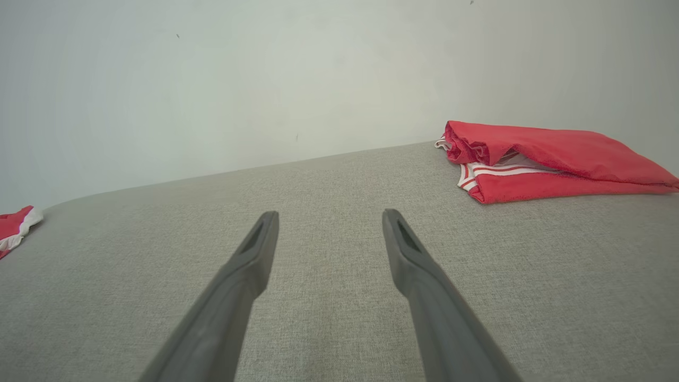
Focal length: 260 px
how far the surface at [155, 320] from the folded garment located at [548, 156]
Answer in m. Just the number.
0.396
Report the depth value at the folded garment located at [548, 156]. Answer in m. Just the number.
0.262
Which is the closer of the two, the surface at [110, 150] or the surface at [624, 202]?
surface at [624, 202]
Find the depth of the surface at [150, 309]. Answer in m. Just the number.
0.217
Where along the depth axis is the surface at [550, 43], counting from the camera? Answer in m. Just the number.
0.487
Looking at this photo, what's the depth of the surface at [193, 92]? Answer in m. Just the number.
0.564
